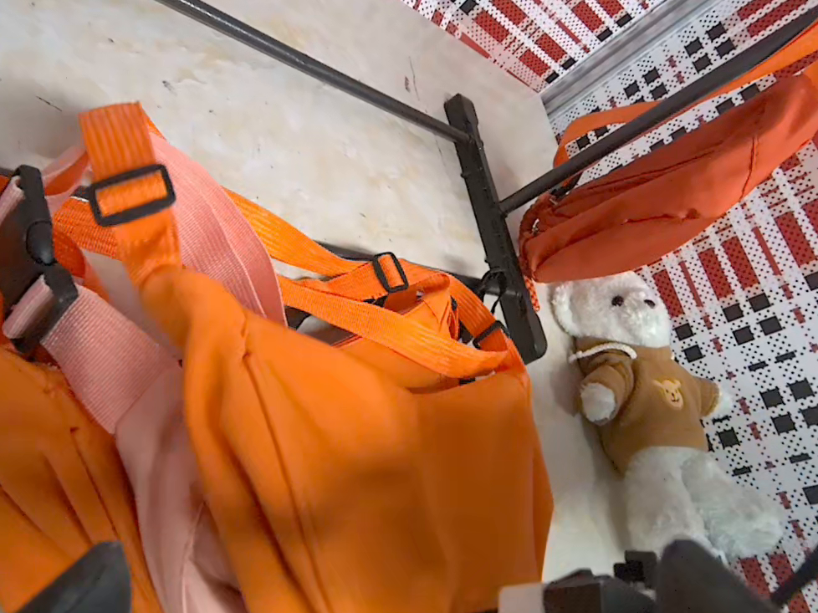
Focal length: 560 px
the bag @ (603,229) left/right of gripper: Right
lateral move to align with the orange backpack @ (375,483): 7 mm to the left
